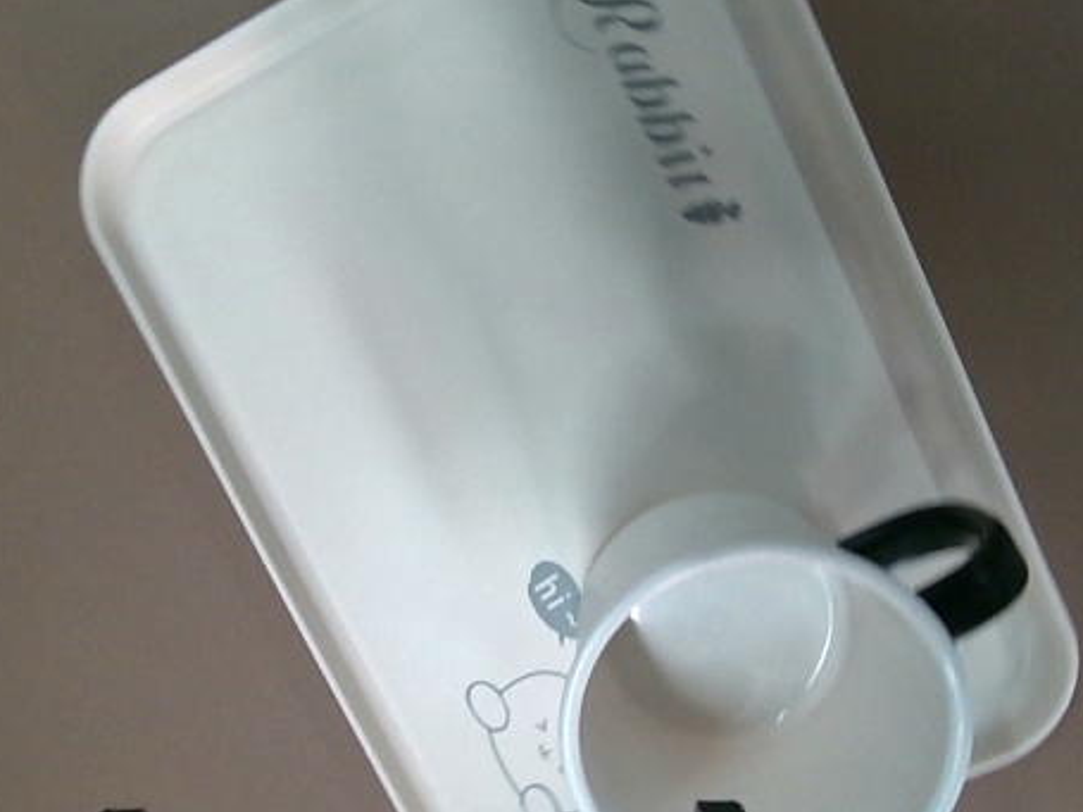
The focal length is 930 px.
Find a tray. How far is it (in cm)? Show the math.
Position in the image: (503, 248)
Edge pixels: (254, 536), (912, 254)
Size in pixels = √((912 - 254)² + (536 - 254)²) = 716 px
True size ≈ 22.2 cm
Distance from the camera = focal length · true size / size in pixels = 930 · 22.2 / 716 = 28.8 cm
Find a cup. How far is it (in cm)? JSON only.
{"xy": [760, 665], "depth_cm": 29.6}
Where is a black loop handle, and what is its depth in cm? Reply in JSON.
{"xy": [988, 582], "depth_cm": 22.1}
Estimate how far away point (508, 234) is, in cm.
28.5
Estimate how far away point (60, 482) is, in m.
0.320
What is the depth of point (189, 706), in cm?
32.8
